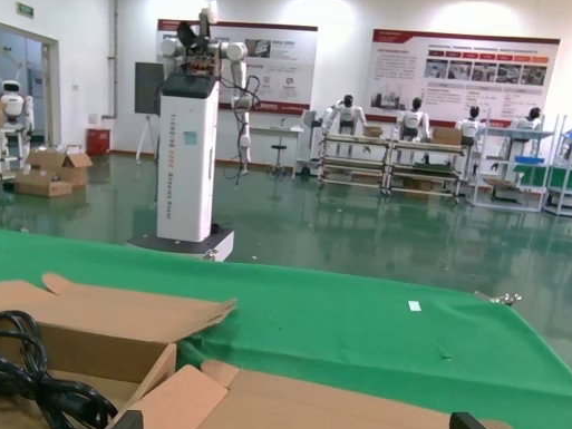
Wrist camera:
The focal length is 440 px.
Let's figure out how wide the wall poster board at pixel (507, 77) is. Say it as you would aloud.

One hundred sixteen centimetres

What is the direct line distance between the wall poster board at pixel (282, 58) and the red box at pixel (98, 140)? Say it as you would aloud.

Three hundred eight centimetres

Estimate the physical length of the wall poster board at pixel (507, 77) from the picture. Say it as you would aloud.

Two hundred fifty centimetres

